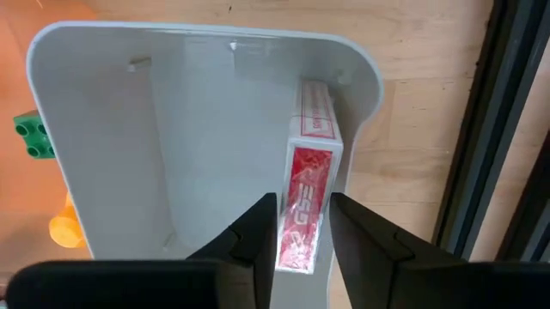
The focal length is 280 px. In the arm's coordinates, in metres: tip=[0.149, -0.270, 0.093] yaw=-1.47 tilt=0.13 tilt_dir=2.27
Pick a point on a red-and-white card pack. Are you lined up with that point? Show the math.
Red-and-white card pack: at (307, 196)
Going straight down, the gripper lands at: (302, 202)
Gap right in the image ≈ 0.001 m
Gap up in the image ≈ 0.007 m
Image right, in the arm's axes = (cos(yaw), sin(yaw)) = (cos(-1.47), sin(-1.47)) = (0.101, -0.995)
Image up, in the arm's axes = (-sin(yaw), cos(yaw)) = (0.995, 0.101)
Move = gap right · image right + gap up · image up = 0.001 · (0.101, -0.995) + 0.007 · (0.995, 0.101) = (0.007, 0.000) m
New position = tip + move = (0.149, -0.270) + (0.007, 0.000) = (0.156, -0.270) m
Distance to move = √(0.007² + 0.000²) = 0.007 m
Lined up (within 0.02 m)? 0.007 < 0.02, so yes
